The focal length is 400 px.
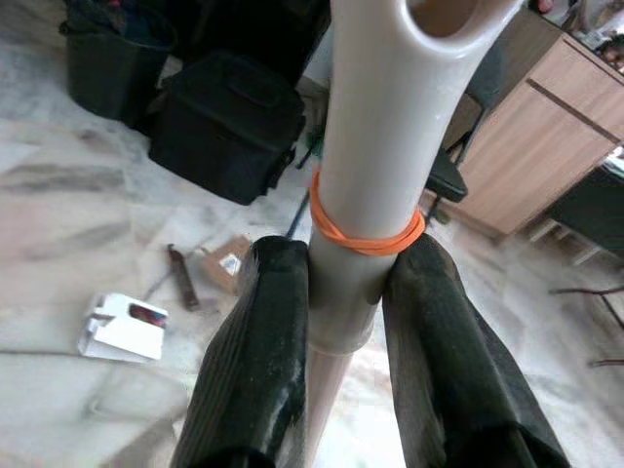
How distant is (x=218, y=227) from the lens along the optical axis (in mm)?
1077

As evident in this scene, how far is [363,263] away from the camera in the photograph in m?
0.082

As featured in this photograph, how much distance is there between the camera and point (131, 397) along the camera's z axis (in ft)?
2.321

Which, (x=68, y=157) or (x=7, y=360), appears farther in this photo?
(x=68, y=157)

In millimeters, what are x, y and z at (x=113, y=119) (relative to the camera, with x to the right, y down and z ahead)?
(-585, -324, 1142)

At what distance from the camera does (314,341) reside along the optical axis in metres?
0.106

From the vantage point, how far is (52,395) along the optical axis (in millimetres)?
654

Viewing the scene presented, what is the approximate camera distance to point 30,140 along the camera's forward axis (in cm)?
94.8

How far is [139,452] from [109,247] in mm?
435

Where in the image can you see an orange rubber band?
[369,246]

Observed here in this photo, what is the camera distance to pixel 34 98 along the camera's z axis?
1039mm

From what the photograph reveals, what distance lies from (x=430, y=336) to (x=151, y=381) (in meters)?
0.798

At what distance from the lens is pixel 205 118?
1.004 m

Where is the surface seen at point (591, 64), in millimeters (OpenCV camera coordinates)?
(978, -594, 1416)

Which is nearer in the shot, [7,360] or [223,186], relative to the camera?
[7,360]

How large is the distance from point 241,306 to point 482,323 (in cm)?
4.2

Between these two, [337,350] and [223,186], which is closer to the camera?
[337,350]
